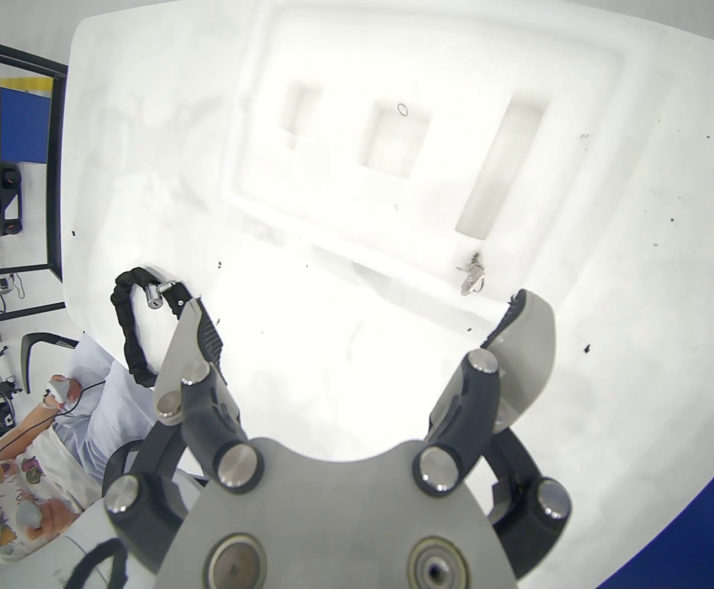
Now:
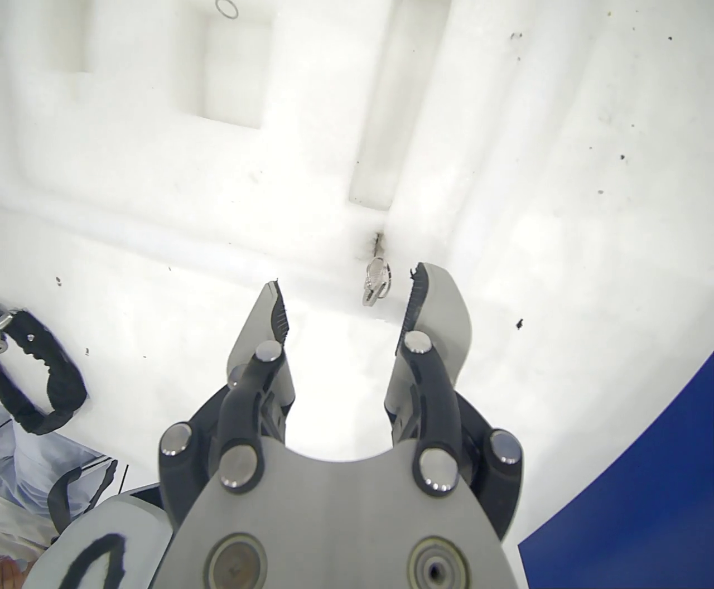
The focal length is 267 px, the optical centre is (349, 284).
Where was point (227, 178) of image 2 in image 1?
[380, 204]
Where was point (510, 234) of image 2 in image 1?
[579, 269]
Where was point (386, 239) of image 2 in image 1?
[482, 257]
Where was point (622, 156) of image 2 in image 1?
[672, 219]
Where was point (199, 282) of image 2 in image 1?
[326, 278]
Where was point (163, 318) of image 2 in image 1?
[289, 302]
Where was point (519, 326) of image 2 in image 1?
[586, 350]
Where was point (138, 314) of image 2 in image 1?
[271, 296]
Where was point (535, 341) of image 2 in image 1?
[599, 367]
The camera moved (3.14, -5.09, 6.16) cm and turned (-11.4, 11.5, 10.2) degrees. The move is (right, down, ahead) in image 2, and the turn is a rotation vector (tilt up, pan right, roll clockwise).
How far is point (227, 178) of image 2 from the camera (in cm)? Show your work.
In image 1: (380, 204)
Lens distortion: small
Without the rotation = (380, 204) rotated by (11.4, -11.5, -10.2) degrees = (306, 142)
Disparity in x = 306 - 227 = 79 px
Pixels from centre = 306 - 349 = -43 px
Depth = (focal length * move right - pixels from centre * move ahead) / disparity = (267 * 3.14 - (-43) * 6.16) / 79 = (838.38 - (-264.88)) / 79 = 1103.26 / 79 = 14.0 cm
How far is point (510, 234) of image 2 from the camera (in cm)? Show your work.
In image 1: (579, 269)
Lens distortion: too large to triangulate
Depth by eye ~ 15.8 cm
